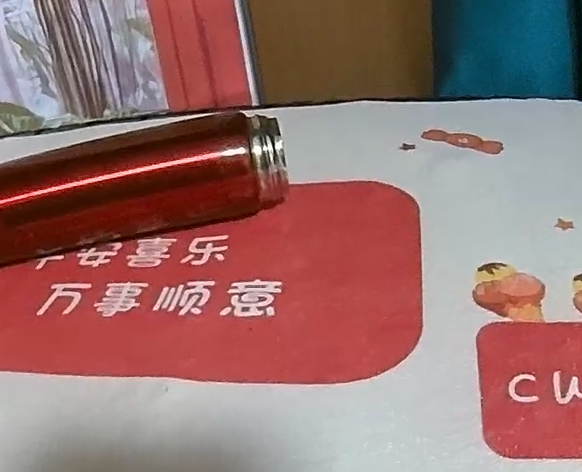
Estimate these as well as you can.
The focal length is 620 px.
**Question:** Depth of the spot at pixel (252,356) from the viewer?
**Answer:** 27.2 cm

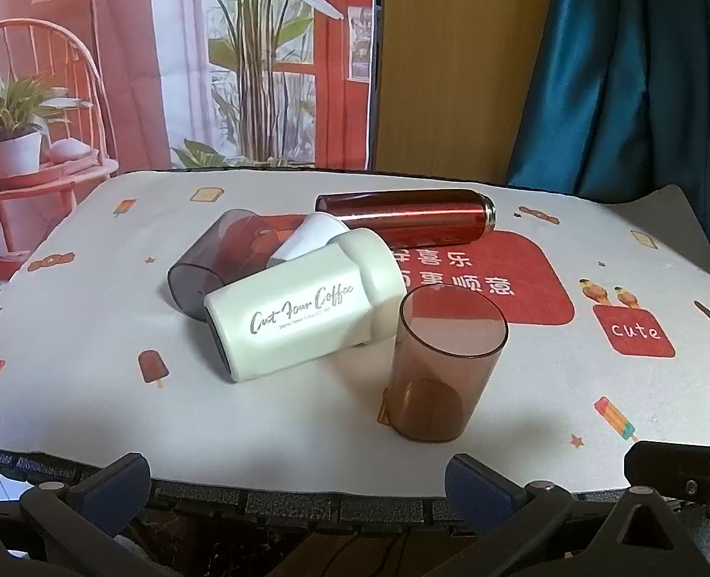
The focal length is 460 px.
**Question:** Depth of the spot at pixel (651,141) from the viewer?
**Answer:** 58.8 cm

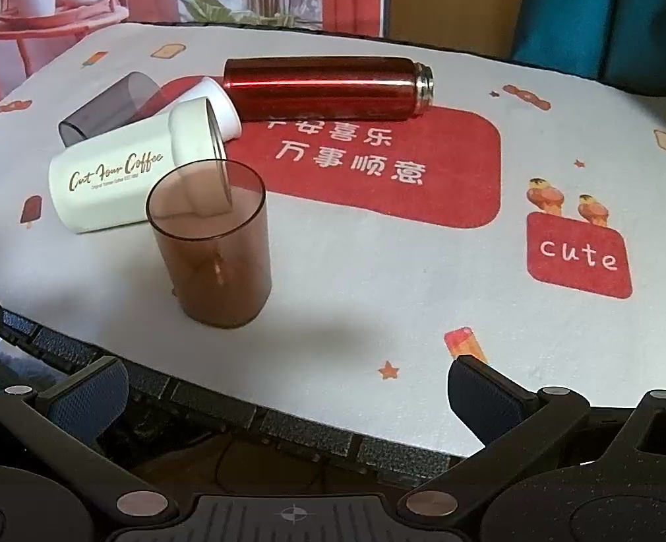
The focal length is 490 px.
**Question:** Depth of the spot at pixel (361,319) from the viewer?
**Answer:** 32.7 cm

